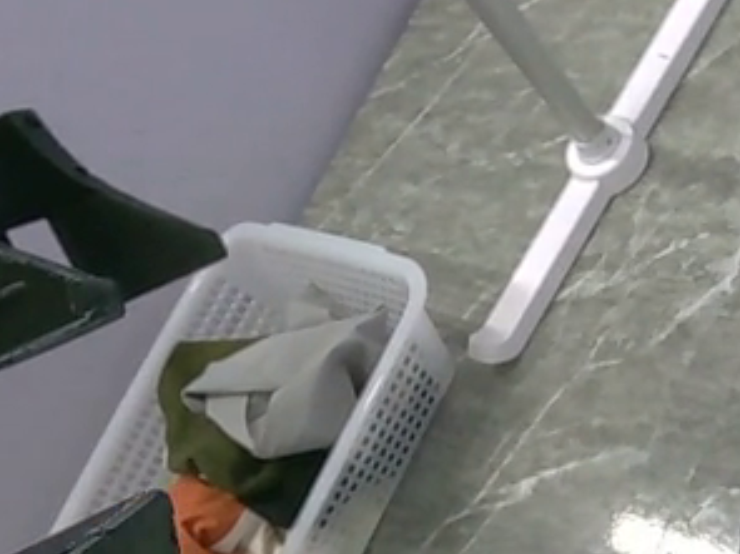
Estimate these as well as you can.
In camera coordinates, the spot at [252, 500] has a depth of 692mm.
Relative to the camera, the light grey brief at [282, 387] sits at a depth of 679mm.
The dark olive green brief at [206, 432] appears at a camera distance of 721mm.
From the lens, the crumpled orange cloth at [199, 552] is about 682mm away.
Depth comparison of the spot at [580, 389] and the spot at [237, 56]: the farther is the spot at [237, 56].
